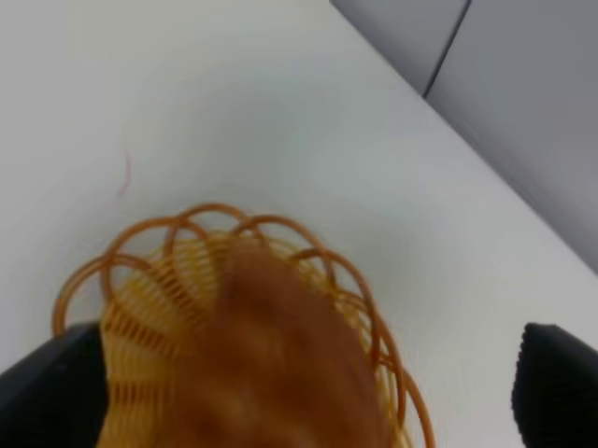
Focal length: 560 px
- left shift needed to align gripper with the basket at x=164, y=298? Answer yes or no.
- yes
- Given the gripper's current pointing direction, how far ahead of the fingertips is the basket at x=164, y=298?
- It's 12.8 cm.
